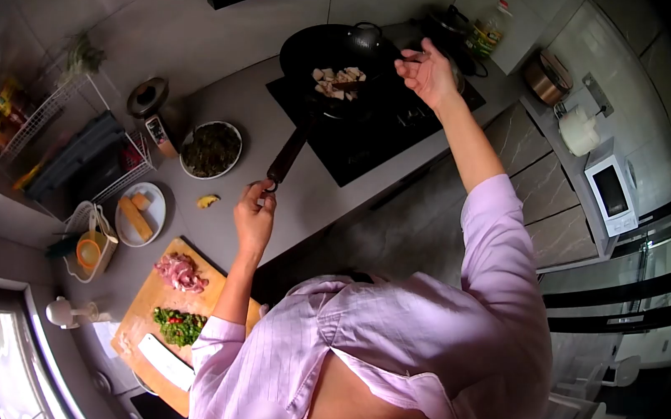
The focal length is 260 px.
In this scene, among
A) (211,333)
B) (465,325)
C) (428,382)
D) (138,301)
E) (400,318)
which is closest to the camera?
(428,382)

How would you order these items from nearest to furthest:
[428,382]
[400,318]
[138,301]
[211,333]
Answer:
[428,382] < [400,318] < [211,333] < [138,301]

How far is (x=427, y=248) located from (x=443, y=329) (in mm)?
1402

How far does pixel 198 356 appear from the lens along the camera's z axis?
12.36 inches

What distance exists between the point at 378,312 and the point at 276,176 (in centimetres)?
29.5

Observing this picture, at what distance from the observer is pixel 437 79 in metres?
0.340

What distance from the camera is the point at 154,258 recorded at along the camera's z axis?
1.766ft

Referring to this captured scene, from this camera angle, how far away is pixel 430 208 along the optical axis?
5.464 feet

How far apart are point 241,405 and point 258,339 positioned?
90 mm

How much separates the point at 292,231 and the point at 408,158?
393 mm

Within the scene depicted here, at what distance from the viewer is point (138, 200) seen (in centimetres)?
51.5

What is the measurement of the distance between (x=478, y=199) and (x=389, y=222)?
1.110 meters

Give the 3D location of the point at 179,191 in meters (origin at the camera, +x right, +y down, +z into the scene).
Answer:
(-0.408, -0.048, 0.582)

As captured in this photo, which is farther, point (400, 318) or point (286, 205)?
point (286, 205)

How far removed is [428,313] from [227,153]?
0.559 m

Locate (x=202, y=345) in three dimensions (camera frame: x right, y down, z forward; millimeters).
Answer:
(-208, 219, 326)

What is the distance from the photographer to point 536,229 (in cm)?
121.9

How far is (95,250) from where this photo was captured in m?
0.418

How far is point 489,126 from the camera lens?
1.173 m

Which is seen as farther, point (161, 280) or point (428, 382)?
point (161, 280)

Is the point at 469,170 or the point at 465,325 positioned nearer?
the point at 465,325

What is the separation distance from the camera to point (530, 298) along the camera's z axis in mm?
198

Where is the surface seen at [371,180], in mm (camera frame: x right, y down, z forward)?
(96, -77, 667)
